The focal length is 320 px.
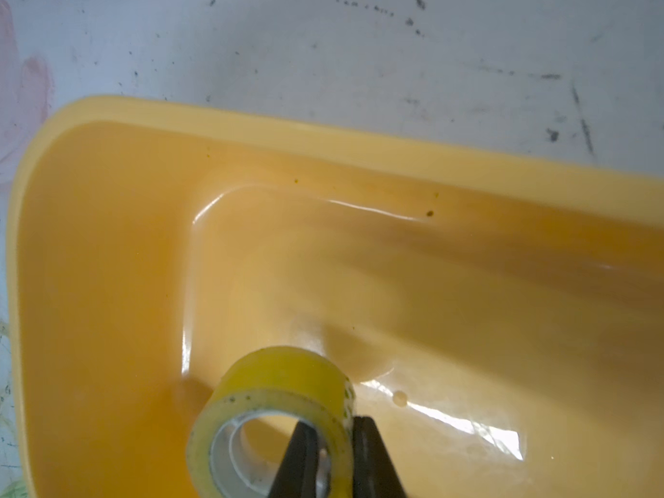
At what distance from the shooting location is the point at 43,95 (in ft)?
0.611

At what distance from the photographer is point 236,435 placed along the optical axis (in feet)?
0.320

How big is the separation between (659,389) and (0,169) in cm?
34.8

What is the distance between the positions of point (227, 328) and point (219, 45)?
0.117 m

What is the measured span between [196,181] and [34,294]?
6.5cm

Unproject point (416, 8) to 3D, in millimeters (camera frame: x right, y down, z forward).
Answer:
(28, -74, 109)

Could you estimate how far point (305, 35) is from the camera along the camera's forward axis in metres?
0.124

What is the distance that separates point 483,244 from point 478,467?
7.7 cm

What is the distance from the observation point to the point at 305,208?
0.130 meters

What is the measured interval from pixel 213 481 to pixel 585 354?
0.117m

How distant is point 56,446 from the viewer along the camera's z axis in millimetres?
120

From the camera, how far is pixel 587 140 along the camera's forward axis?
0.097 m

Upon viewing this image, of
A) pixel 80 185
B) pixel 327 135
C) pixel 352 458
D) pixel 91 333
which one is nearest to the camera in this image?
pixel 327 135

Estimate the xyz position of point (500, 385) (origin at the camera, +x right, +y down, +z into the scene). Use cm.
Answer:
(5.8, 4.4, 11.2)

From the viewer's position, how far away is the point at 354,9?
11.7cm

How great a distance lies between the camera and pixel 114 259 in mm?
126

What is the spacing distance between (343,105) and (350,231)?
0.144ft

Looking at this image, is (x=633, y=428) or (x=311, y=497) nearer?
(x=311, y=497)

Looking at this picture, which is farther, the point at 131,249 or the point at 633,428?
the point at 131,249

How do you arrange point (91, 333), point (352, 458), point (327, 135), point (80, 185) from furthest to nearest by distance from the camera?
point (91, 333) → point (80, 185) → point (352, 458) → point (327, 135)

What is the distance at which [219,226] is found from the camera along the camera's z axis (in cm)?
14.7

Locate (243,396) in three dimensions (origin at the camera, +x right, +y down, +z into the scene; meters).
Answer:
(-0.023, 0.035, 0.082)

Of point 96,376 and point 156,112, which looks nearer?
point 156,112
